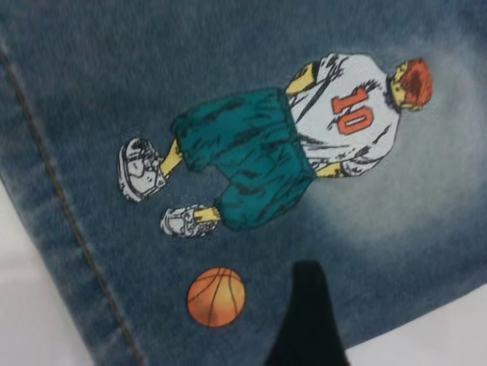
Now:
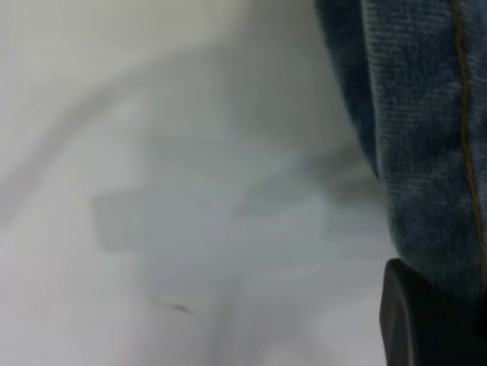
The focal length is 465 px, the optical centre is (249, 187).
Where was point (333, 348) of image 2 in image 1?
out of view
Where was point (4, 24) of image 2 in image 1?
out of view
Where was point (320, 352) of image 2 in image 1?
out of view
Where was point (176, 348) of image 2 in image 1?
out of view
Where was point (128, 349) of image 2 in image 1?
out of view
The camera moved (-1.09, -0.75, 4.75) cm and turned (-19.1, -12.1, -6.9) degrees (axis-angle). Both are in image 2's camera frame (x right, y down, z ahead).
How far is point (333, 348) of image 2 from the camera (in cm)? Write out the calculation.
Match in image 1: out of view, so can't triangulate
Estimated depth ≈ 16.3 cm
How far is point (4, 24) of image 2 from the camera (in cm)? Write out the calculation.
Match in image 1: out of view, so can't triangulate
Estimated depth ≈ 12.5 cm
